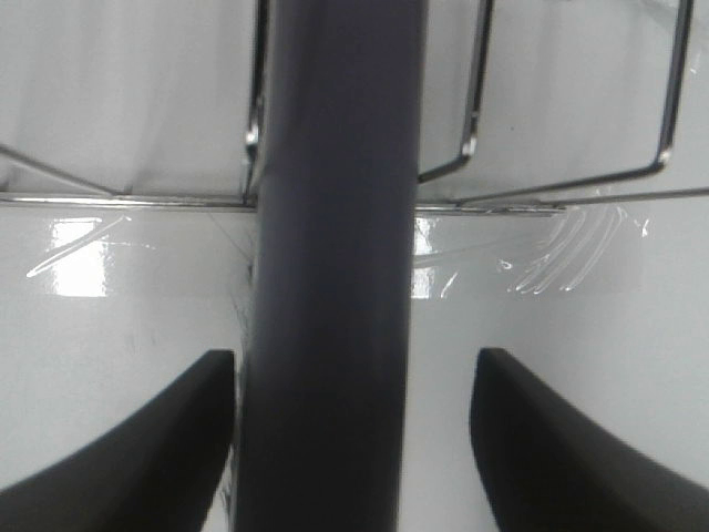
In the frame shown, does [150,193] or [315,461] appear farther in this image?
[150,193]

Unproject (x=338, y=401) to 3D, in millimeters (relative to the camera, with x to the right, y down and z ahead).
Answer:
(-3, 27, 98)

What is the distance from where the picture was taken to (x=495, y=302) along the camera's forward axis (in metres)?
0.206

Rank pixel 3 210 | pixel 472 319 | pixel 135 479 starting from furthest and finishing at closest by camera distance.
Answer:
pixel 472 319 > pixel 3 210 > pixel 135 479

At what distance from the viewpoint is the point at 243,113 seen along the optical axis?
183 mm

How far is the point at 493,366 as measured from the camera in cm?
10.7

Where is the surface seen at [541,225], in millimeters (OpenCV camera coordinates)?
(69, -8, 207)

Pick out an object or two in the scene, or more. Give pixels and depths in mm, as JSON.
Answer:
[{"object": "grey-purple brush handle", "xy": [332, 200], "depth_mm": 98}]

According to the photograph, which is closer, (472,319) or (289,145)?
(289,145)

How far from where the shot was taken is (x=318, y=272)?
0.097 metres

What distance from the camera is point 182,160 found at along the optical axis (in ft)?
0.591

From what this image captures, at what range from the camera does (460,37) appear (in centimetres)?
19.3

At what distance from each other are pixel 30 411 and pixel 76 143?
86 mm

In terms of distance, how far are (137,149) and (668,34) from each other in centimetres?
19.5

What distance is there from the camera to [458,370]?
206mm

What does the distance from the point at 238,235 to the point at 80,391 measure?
71mm

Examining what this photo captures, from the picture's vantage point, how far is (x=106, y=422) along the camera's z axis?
7.23 inches

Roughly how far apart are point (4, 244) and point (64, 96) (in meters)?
0.049
